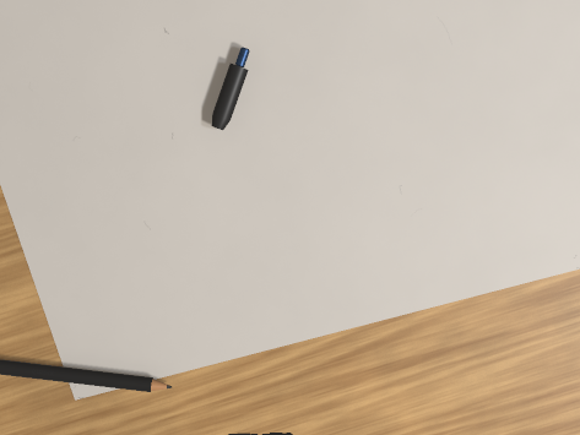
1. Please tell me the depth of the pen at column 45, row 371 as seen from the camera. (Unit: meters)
0.409 m, roughly.
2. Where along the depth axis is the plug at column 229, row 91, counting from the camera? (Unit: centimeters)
Close to 38.2 cm.
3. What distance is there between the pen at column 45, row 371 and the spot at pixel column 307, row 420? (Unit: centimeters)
About 16.8 cm, straight-line.
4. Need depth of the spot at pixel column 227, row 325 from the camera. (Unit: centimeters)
41.8 cm, roughly.
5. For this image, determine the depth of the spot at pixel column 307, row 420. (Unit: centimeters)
Roughly 43.2 cm from the viewpoint.
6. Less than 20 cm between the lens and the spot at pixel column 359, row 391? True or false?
False
